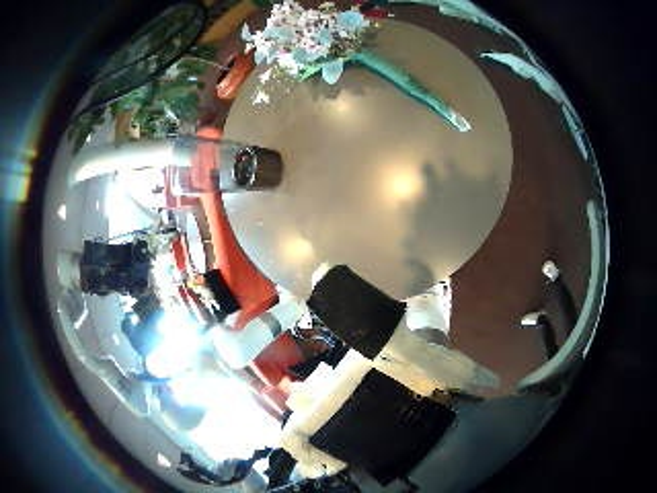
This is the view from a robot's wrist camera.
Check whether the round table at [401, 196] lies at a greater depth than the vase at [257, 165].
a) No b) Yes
a

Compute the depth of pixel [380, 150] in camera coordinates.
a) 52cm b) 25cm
b

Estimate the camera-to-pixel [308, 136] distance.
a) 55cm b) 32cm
b

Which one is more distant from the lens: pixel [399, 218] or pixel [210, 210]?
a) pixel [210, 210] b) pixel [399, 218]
a

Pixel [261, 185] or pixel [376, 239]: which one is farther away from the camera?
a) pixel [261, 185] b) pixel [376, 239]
a

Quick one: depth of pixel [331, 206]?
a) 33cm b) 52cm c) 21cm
a

